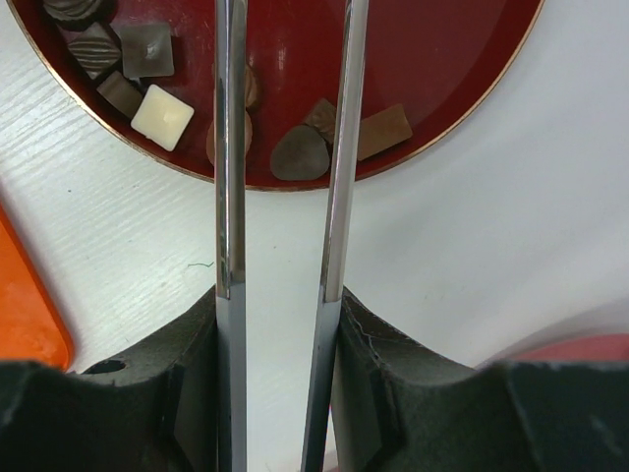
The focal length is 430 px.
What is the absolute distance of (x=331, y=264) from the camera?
0.104m

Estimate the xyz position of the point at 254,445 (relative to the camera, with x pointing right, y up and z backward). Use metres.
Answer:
(-0.043, -0.150, -0.299)

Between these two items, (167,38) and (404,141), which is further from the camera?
(404,141)

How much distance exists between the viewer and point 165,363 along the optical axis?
74mm

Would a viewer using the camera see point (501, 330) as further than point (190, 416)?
Yes

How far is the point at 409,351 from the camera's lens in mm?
85

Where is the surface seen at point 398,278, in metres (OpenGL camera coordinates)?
(0.056, -0.029, -0.290)

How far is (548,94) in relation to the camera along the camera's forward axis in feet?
0.917

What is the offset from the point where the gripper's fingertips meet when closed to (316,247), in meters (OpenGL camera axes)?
(0.014, 0.010, -0.129)

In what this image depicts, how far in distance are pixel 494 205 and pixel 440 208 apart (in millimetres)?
37

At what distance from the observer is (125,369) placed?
7.0 centimetres

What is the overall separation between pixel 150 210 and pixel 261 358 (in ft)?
0.402

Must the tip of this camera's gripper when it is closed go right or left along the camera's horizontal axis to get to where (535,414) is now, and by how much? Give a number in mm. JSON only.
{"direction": "right", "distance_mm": 29}

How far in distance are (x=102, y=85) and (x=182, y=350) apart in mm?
196

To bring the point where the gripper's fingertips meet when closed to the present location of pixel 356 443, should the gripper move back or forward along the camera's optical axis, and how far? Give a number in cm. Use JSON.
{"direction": "back", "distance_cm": 6.6}

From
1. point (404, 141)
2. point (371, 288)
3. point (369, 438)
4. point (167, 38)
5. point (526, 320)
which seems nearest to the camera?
point (369, 438)

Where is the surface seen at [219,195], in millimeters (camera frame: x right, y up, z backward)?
(-23, 10, -99)

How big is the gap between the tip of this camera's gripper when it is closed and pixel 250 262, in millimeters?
128

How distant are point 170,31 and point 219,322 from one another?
7.29 inches

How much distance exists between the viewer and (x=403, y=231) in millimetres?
284

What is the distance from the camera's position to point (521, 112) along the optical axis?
0.917 feet

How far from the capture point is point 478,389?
3.9cm

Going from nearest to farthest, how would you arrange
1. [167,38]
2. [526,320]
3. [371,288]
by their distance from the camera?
[167,38] → [371,288] → [526,320]

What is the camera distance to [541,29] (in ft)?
0.889

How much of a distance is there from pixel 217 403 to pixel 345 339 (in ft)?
0.117

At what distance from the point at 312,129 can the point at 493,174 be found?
127 mm
